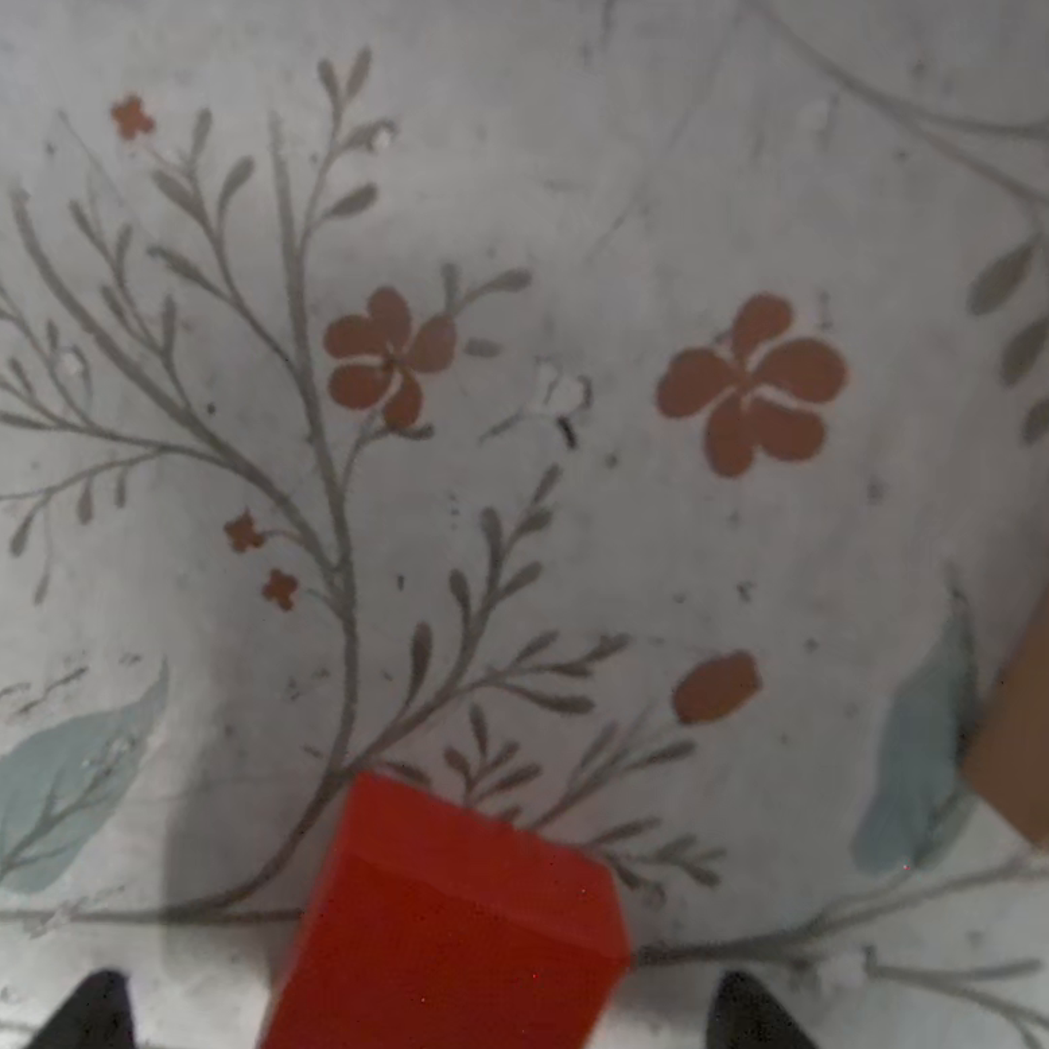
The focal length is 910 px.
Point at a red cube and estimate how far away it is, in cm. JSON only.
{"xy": [463, 943], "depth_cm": 8.6}
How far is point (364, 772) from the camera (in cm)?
9.9
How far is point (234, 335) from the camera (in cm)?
9.0
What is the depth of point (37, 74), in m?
0.086
